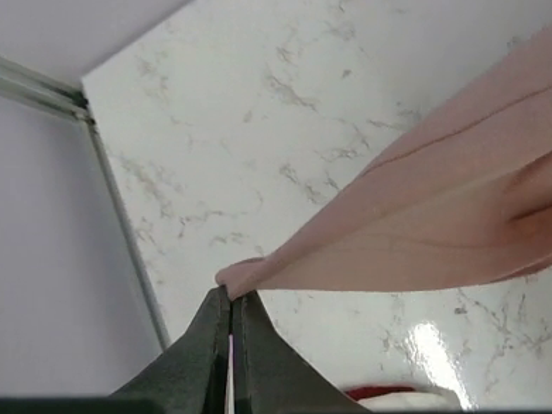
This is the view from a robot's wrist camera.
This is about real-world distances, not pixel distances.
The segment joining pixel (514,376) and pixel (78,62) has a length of 0.571 meters.
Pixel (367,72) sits 0.551 meters from the camera.
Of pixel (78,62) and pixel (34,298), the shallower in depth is pixel (34,298).
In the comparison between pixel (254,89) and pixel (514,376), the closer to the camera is pixel (514,376).
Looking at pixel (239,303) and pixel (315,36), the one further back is pixel (315,36).
